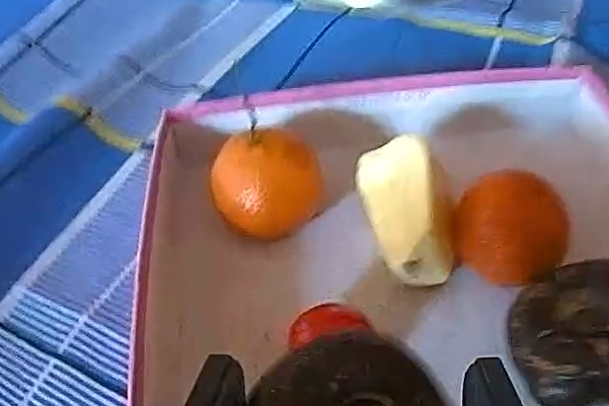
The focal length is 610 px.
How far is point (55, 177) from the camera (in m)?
0.249
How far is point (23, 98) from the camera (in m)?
0.303
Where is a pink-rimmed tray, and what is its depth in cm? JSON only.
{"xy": [149, 275], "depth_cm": 18.5}
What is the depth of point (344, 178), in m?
0.247
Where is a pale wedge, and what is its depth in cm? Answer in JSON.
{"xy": [408, 210], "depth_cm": 19.3}
